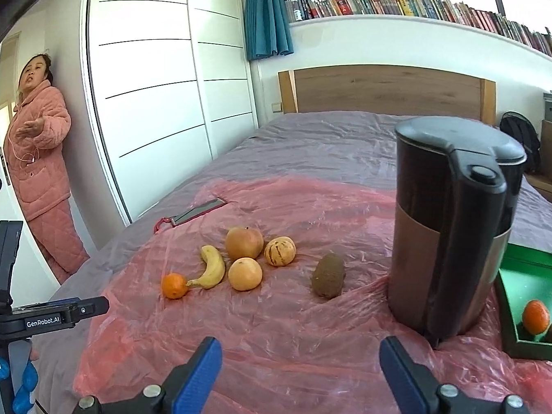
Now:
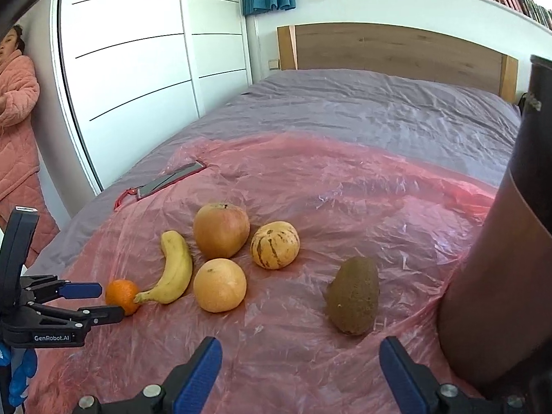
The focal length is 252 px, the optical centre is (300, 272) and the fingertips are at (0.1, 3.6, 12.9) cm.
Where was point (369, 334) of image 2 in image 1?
[337, 296]
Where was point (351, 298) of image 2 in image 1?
[323, 274]
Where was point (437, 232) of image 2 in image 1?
[389, 237]
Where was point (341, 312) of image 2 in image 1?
[318, 283]
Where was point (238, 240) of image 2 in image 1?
[256, 249]
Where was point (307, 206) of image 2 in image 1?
[301, 227]
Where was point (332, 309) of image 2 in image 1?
[314, 282]
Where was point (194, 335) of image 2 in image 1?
[229, 302]
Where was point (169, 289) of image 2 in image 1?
[211, 278]
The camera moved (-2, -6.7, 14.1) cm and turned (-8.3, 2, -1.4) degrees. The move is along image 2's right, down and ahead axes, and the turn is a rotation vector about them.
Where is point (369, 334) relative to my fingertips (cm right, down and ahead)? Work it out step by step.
Same point in image 1: (337, 296)
Lens distortion: small
With the camera's turn undone = (337, 296) rotated by (8.3, -2, 1.4) degrees = (328, 260)
Shift in y = 260 − 334 = -74 px
Pixels from centre = 260 − 272 = -12 px
Depth = (focal length × move down − pixels from centre × move ahead) / shift = (252 × (-6.7) − (-12) × 14.1) / (-74) = (-1688.4 − (-169.2)) / (-74) = -1519.2 / (-74) = 20.5 cm
Right of the camera ≈ 5.9 cm
Down from the camera ≈ 5.3 cm
From the fingertips = (right, down, depth) − fingertips = (5.9, 5.3, 20.5) − (0.1, 3.6, 12.9) = (5.8, 1.7, 7.6) cm
Between the fingers? no
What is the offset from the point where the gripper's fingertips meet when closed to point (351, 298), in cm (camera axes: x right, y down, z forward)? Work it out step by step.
Same point in image 1: (323, 274)
Lens distortion: small
With the camera's turn undone = (323, 274) rotated by (8.3, -2, 1.4) degrees = (315, 238)
Shift in y = 238 − 298 = -60 px
Pixels from centre = 238 − 272 = -34 px
Depth = (focal length × move down − pixels from centre × move ahead) / shift = (252 × (-6.7) − (-34) × 14.1) / (-60) = (-1688.4 − (-479.4)) / (-60) = -1209 / (-60) = 20.1 cm
Right of the camera = (x − centre x) × depth / focal length = (351 − 300) × 20.1 / 252 = 4.1 cm
Down from the camera = (y − centre y) × depth / focal length = (298 − 272) × 20.1 / 252 = 2.1 cm
From the fingertips = (right, down, depth) − fingertips = (4.1, 2.1, 20.1) − (0.1, 3.6, 12.9) = (4.0, -1.5, 7.2) cm
Between the fingers? no
